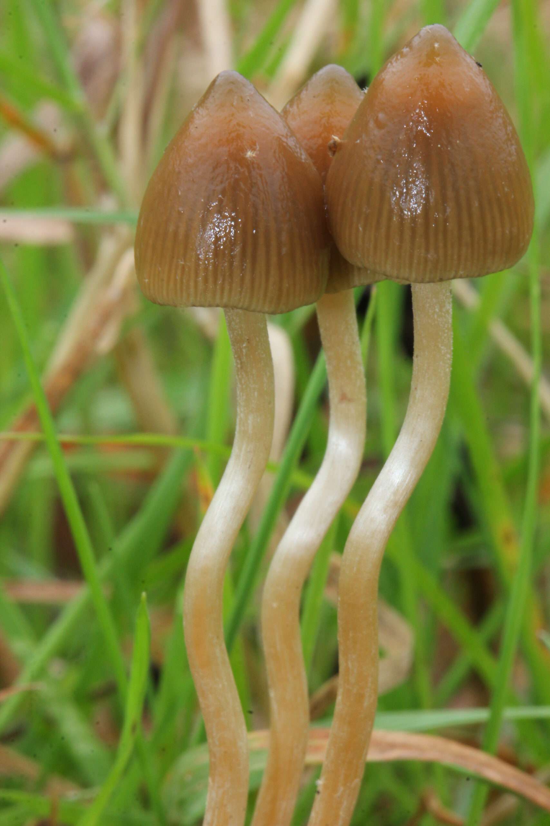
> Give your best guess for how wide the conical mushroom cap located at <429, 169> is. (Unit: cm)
1.2
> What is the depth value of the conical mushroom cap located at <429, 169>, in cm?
8.3
